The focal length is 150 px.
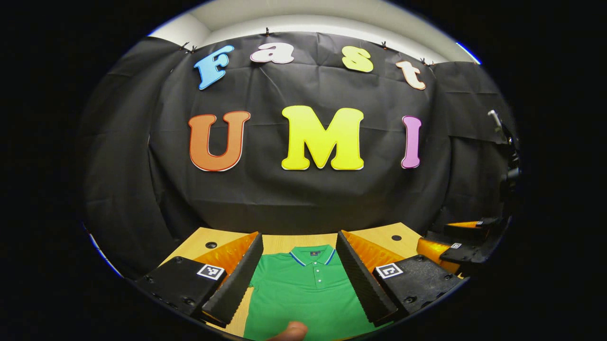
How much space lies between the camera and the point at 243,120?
0.572 meters

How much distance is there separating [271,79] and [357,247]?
743 millimetres

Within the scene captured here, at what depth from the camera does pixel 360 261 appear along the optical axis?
8.6 cm

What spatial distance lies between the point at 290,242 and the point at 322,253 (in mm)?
151

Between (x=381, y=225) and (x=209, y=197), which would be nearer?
(x=209, y=197)

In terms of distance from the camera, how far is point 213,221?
0.604m

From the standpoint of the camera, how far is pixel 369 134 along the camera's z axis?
60.1 cm

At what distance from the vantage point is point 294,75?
562 mm

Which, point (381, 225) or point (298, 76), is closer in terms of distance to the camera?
point (298, 76)

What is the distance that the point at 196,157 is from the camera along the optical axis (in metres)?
0.560

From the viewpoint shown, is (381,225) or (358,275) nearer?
(358,275)

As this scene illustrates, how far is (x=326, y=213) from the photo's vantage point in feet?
2.063

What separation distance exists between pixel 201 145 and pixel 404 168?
0.954 m

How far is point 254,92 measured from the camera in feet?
1.844

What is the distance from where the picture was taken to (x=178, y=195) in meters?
0.549

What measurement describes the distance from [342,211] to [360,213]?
0.092 m

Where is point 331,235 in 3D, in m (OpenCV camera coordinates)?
(0.135, 0.318, 0.638)

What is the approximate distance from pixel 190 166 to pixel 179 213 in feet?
0.969

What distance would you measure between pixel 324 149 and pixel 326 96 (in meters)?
0.275

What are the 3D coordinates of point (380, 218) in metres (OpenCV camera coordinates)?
(0.388, 0.249, 0.653)

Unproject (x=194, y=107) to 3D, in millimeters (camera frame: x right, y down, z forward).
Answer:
(-534, -374, 539)
